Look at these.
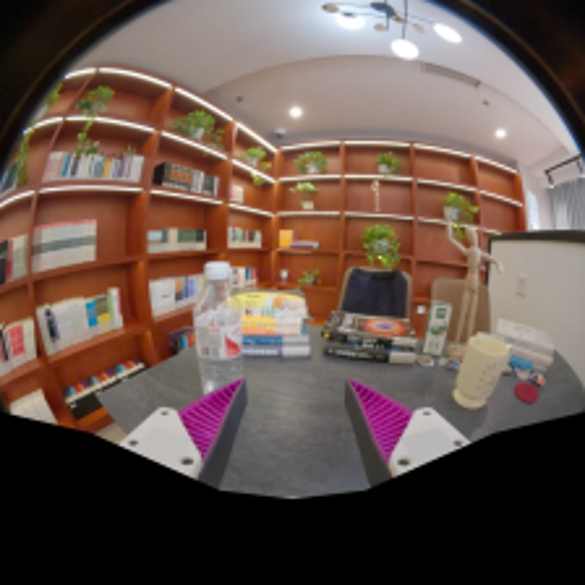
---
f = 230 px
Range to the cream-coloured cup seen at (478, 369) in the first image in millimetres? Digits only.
255

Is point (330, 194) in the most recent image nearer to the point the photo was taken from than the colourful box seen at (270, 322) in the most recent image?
no

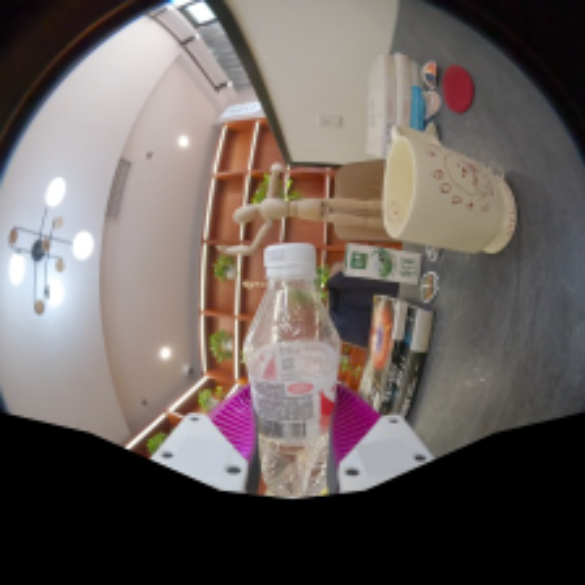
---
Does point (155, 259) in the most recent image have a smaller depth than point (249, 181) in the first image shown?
yes

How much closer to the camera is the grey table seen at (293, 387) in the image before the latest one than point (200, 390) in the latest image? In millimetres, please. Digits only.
2006

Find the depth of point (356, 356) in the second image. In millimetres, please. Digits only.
2370

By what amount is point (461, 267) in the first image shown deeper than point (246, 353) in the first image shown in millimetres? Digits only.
1523

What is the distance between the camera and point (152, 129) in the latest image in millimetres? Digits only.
1289

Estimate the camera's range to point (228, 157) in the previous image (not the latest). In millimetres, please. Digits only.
1778

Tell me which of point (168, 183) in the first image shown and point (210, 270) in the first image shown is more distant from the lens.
point (168, 183) in the first image shown

